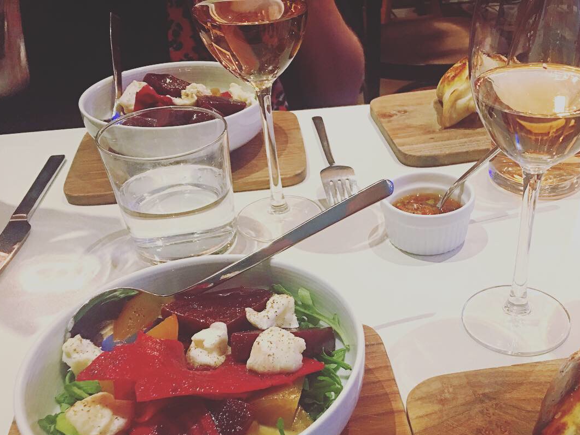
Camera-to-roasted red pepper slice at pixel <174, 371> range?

Approx. 45.9 centimetres.

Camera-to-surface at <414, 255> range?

Approx. 67.3 centimetres.

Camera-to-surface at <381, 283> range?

Approx. 64.2 centimetres.

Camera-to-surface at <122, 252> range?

Approx. 68.5 centimetres.

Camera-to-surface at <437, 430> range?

Approx. 49.9 centimetres.

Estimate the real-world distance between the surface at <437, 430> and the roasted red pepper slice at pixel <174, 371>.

Approx. 14.9 centimetres.

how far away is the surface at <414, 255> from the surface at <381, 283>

Approx. 4.6 centimetres.

